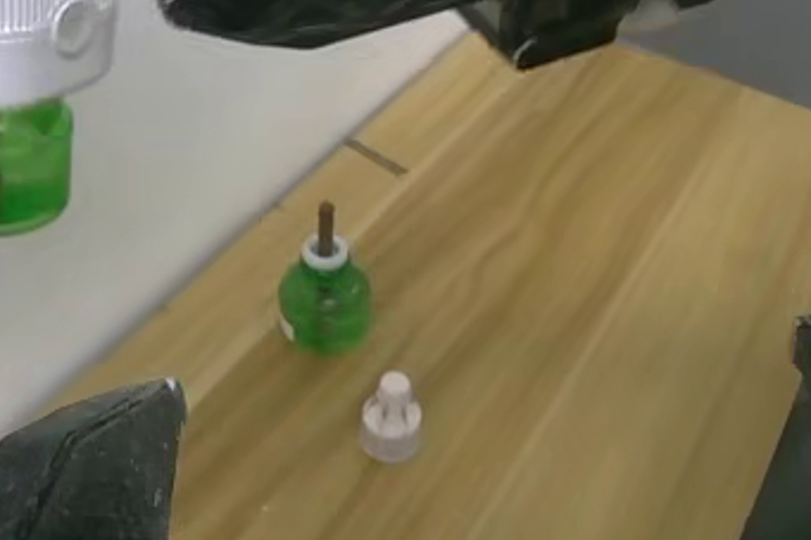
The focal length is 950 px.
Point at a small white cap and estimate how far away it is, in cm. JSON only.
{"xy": [391, 419], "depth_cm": 38.6}
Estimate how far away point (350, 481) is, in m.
0.379
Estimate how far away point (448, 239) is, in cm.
48.2
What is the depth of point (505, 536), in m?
0.369
